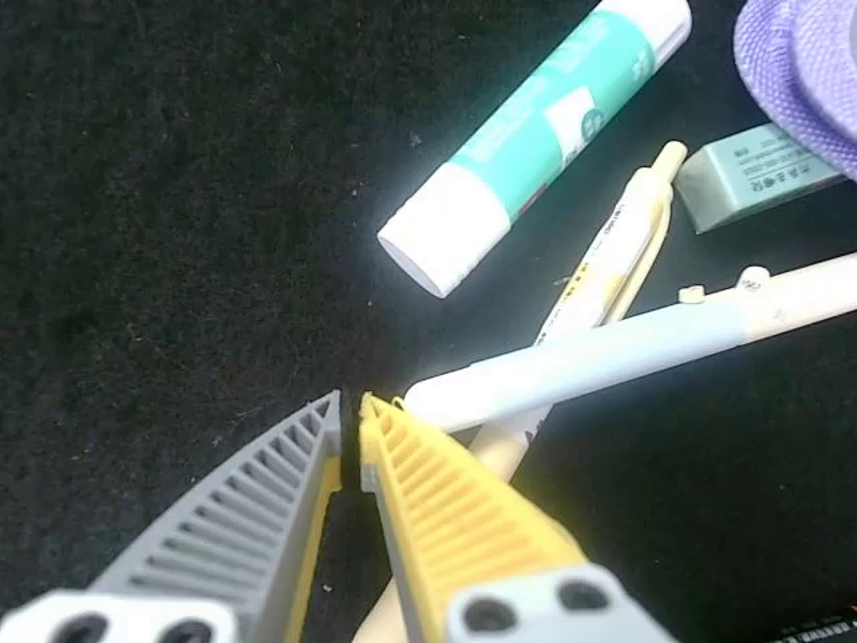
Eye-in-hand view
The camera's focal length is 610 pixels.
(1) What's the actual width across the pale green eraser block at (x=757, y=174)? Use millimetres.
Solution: About 17 mm.
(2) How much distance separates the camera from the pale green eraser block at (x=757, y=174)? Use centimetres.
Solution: About 13.1 cm from the camera.
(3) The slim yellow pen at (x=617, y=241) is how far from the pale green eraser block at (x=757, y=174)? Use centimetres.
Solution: Looks like 3.2 cm.
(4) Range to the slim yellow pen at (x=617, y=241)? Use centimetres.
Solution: Maybe 13.4 cm.
